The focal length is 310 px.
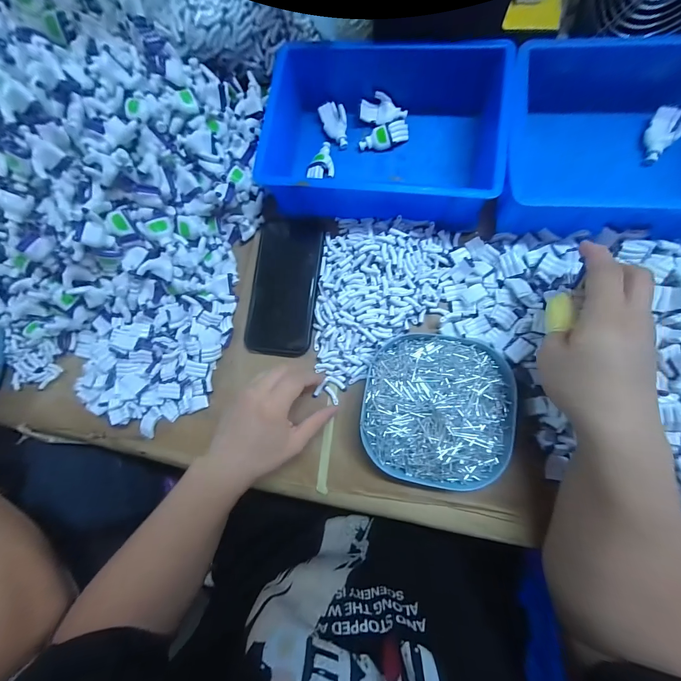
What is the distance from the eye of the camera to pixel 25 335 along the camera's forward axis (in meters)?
0.383

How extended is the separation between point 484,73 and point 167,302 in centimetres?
43.7

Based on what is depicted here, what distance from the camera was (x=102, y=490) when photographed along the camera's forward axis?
0.498m

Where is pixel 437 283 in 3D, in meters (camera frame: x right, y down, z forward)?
(0.108, -0.063, 0.342)

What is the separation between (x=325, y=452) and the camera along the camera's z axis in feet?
1.106

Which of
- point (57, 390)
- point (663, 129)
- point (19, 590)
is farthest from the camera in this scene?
point (57, 390)

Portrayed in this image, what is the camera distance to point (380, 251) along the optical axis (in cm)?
33.1

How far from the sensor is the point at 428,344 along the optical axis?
31.1 centimetres

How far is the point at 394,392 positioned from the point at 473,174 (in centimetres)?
26.8

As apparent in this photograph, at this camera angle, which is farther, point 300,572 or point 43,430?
point 43,430

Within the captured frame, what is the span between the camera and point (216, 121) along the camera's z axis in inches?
14.23

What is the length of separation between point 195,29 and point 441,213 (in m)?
0.335

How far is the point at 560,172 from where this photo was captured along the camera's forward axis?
375mm

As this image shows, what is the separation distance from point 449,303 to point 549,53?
265mm

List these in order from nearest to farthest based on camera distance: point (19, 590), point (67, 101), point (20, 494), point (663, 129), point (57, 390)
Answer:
point (19, 590) → point (67, 101) → point (663, 129) → point (57, 390) → point (20, 494)

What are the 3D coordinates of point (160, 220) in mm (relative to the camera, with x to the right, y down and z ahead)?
(-195, -130, 332)

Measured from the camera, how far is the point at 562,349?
22.7cm

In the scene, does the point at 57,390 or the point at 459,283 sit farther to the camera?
the point at 57,390

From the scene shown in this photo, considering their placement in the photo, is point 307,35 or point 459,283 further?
point 307,35

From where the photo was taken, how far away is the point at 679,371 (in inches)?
9.89

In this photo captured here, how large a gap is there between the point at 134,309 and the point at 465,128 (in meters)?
0.450

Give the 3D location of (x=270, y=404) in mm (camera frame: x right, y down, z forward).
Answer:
(-62, 57, 270)

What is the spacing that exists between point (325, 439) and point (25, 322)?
1.331 feet
